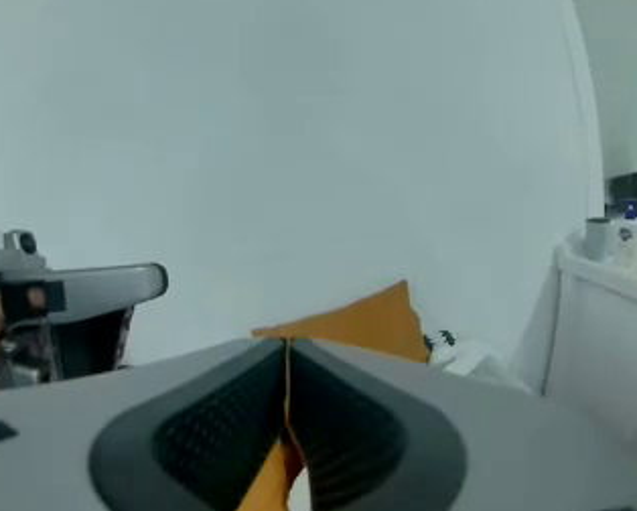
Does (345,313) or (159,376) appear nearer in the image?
(159,376)

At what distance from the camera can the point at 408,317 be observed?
29.92 inches

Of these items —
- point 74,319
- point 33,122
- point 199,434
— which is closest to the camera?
point 199,434

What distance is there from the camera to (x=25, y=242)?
0.185 metres

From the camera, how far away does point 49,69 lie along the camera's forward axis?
0.562 metres

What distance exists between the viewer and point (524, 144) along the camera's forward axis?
0.761m

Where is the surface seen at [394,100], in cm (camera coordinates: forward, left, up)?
(69.3, -19.8, 38.2)

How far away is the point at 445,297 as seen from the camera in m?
0.850

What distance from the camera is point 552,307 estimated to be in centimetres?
91.4

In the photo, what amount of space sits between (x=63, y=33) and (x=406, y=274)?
3.857 ft

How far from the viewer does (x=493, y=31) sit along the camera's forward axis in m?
0.664

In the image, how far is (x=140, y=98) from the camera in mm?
623

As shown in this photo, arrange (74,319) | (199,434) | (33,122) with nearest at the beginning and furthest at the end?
(199,434) → (74,319) → (33,122)

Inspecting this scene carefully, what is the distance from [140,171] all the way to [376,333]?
70.7 centimetres

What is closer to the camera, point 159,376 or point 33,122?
point 159,376

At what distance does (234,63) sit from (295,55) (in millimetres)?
153

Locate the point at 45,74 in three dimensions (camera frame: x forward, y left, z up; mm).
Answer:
(563, 766, 472)

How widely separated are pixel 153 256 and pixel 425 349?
0.715 m

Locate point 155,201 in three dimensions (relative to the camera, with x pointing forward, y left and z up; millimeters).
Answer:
(699, 411, 124)

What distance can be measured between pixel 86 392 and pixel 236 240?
70.0cm

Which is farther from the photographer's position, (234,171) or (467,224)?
(467,224)

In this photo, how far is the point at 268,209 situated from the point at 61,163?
1.947 ft

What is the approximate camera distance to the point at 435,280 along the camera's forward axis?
0.833 meters
